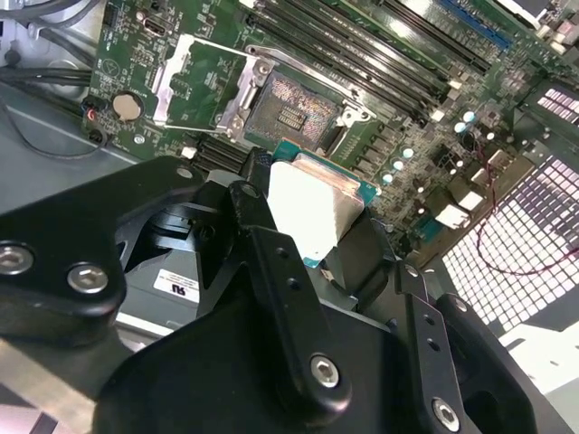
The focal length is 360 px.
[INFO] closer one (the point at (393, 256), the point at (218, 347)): the point at (218, 347)
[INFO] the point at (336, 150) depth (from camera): 287 millimeters
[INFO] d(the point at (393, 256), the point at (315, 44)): 173 millimeters
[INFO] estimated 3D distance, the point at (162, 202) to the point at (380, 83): 212 millimeters
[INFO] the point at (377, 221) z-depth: 143 millimeters
